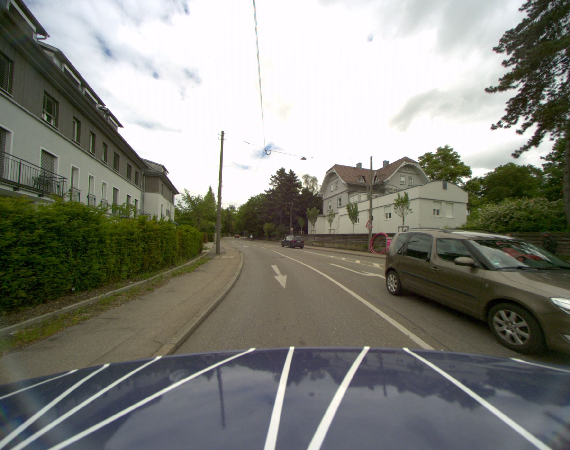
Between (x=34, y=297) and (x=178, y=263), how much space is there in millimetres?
6306

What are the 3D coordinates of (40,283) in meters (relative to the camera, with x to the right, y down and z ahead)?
(-4.40, 1.07, 4.10)

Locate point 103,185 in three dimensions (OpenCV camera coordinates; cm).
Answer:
(-1397, -298, 1780)

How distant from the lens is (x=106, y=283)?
573 cm

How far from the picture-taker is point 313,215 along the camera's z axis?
126ft

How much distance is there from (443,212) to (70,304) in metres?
27.7

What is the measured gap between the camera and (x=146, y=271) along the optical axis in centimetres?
742

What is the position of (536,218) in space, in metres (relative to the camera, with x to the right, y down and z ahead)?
(12.85, -0.33, 10.89)

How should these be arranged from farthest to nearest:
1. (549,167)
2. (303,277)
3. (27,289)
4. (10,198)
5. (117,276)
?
(549,167), (10,198), (303,277), (117,276), (27,289)

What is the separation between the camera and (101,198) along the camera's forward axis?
17.2m

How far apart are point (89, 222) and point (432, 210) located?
25707 millimetres

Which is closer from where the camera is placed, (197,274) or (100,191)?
(197,274)

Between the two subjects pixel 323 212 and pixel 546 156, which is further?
pixel 323 212

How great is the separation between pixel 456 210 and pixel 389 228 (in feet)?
22.0

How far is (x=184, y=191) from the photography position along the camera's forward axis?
1626 centimetres

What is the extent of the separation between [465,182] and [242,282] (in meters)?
70.5

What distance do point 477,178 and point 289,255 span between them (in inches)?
2779

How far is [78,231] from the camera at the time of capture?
4859 mm

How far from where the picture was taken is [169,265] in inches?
364

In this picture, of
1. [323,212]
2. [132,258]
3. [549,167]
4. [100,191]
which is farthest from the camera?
[323,212]

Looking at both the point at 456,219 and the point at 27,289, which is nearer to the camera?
the point at 27,289

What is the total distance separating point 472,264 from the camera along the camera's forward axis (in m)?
3.42

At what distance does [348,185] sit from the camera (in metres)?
36.9
